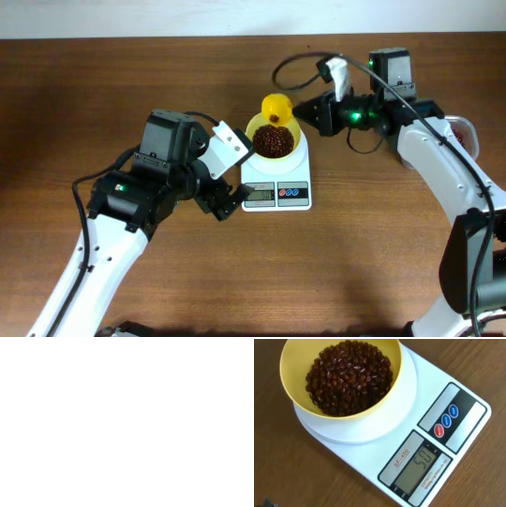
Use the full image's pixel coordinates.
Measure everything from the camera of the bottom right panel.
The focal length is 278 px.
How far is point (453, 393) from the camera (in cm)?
32.6
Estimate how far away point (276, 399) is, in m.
0.350
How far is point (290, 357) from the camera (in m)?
0.278
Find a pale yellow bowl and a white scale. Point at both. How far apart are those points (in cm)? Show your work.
Pale yellow bowl: at (349, 378), depth ≈ 29.9 cm
White scale: at (417, 451), depth ≈ 30.8 cm
Difference across the image ≈ 10.8 cm
Depth difference = 30.8 − 29.9 = 0.9 cm
Distance = √(difference across the image² + depth difference²) = √(10.8² + 0.9²) = 10.8 cm
